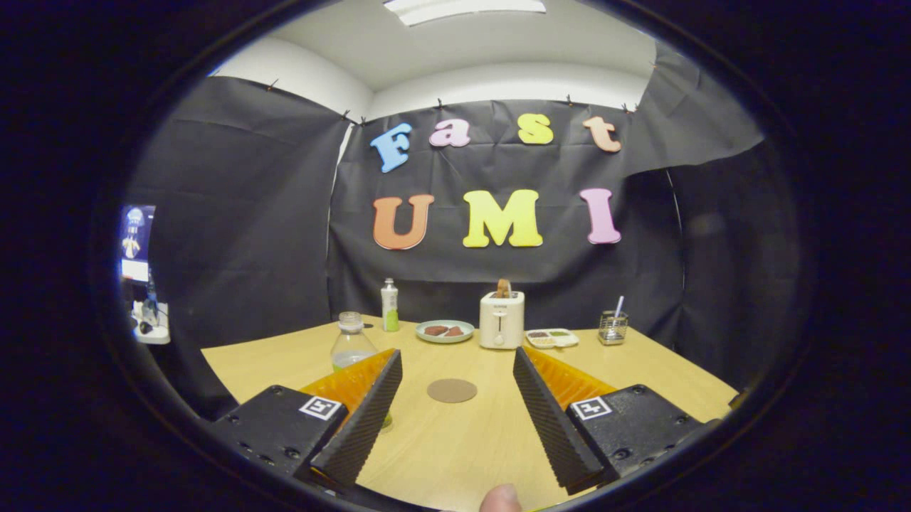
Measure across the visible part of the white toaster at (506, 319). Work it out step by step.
Physical size ≈ 12.5 cm
Edges: (479, 319), (523, 320)
Apparent size = √((523 - 479)² + (320 - 319)²) = 44 px
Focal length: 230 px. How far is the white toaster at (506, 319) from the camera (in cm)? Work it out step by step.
Distance from the camera = focal length · physical size / apparent size = 230 · 12.5 / 44 = 65.3 cm
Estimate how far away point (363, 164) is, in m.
1.13
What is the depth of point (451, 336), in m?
0.70
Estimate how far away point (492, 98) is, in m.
1.01
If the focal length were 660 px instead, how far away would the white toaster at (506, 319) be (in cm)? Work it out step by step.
Distance from the camera = focal length · physical size / apparent size = 660 · 12.5 / 44 = 187.5 cm
